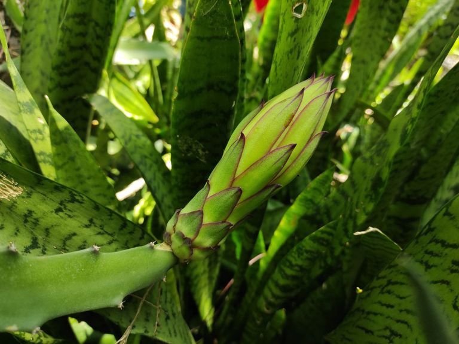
spatial distance the spot at pixel <85, 256> to the snake plant leaf located at <138, 152> (inches) = 6.1
range to the snake plant leaf located at <138, 152> (inches) = 20.9
farther from viewpoint the spot at pixel <85, 256> vs the spot at pixel <361, 48> = spot at pixel <361, 48>
distance the spot at pixel <179, 255> to the spot at pixel <361, 48> (inches) = 12.0
depth reading for the spot at pixel <103, 188> (inches) = 20.2
